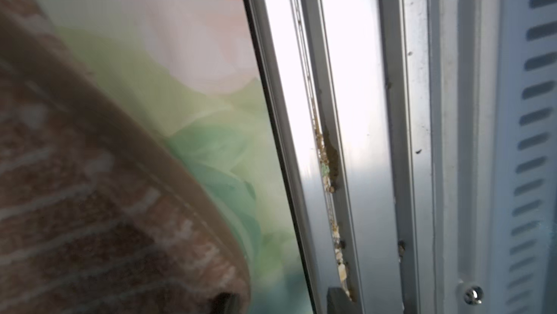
Input: vertical gripper-frame offset to the dishcloth located at (45, 200)? Use mm.
Output: Up 40 mm
Input: The dishcloth located at (45, 200) sideways from the fingers: how far? Use mm.
Output: Left 71 mm
